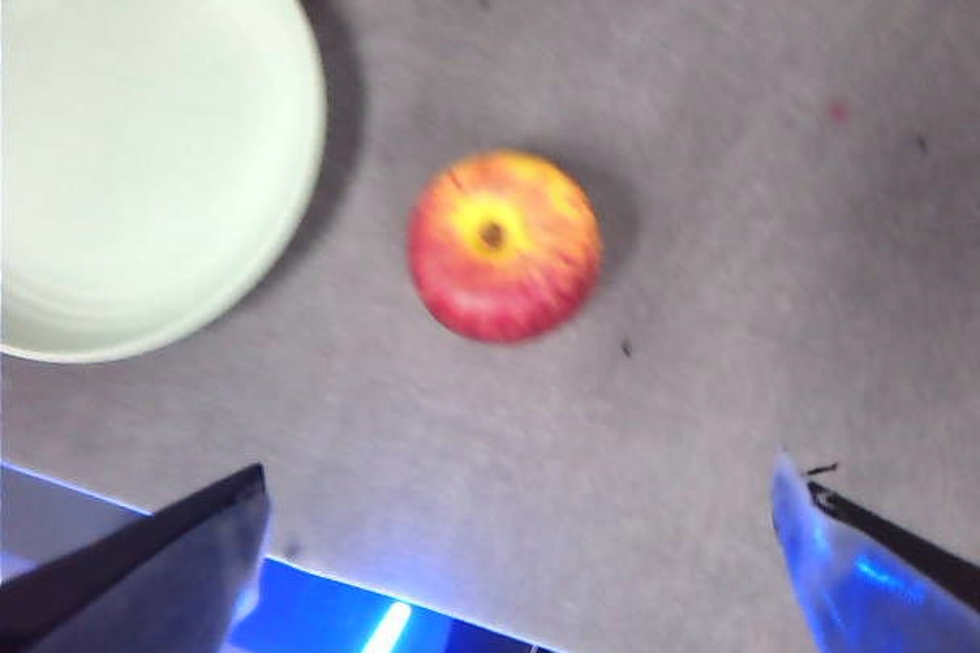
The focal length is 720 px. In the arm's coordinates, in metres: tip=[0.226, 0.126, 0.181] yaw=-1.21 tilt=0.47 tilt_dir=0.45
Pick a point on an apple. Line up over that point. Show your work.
Apple: pixel (503, 231)
Going straight down, the gripper lands at: (542, 448)
Gap right in the picture ~ -0.014 m
Gap up in the picture ~ 0.077 m
Picture right, in the arm's axes = (cos(yaw), sin(yaw)) = (cos(-1.21), sin(-1.21)) = (0.353, -0.936)
Picture up, in the arm's axes = (-sin(yaw), cos(yaw)) = (0.936, 0.353)
Move = gap right * picture right + gap up * picture up = -0.014 * (0.353, -0.936) + 0.077 * (0.936, 0.353) = (0.067, 0.040) m
Target = tip + move = (0.226, 0.126) + (0.067, 0.040) = (0.293, 0.166) m
Distance to move = sqrt(0.067**2 + 0.040**2) = 0.078 m
Lined up to begin with (within 0.02 m)? 0.078 >= 0.02, so no
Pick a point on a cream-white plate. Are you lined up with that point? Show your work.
Cream-white plate: pixel (166, 94)
Going straight down, the gripper lands at: (542, 448)
Gap right in the picture ~ -0.165 m
Gap up in the picture ~ 0.149 m
Picture right, in the arm's axes = (cos(yaw), sin(yaw)) = (cos(-1.21), sin(-1.21)) = (0.353, -0.936)
Picture up, in the arm's axes = (-sin(yaw), cos(yaw)) = (0.936, 0.353)
Move = gap right * picture right + gap up * picture up = -0.165 * (0.353, -0.936) + 0.149 * (0.936, 0.353) = (0.081, 0.207) m
Target = tip + move = (0.226, 0.126) + (0.081, 0.207) = (0.307, 0.333) m
Distance to move = sqrt(0.081**2 + 0.207**2) = 0.222 m
Lined up (within 0.02 m)? 0.222 >= 0.02, so no
